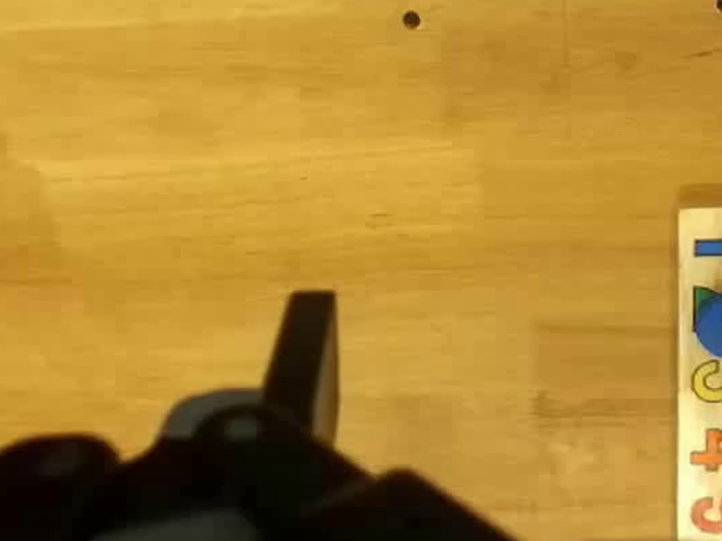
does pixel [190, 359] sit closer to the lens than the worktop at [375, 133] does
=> No.
